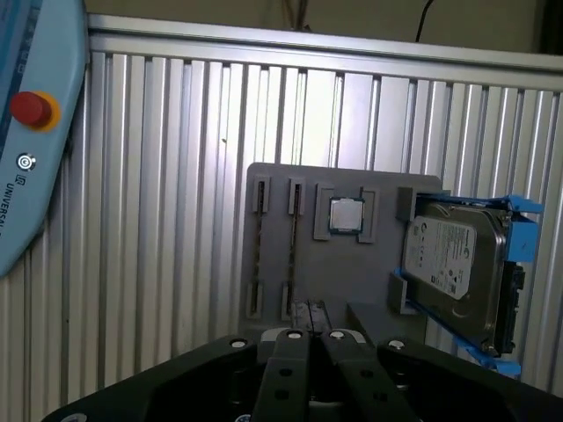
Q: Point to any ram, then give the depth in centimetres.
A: (292, 255), 36.6 centimeters
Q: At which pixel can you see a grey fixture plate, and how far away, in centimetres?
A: (339, 273), 37.2 centimeters
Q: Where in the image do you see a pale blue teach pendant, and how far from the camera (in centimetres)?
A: (27, 133), 32.3 centimeters
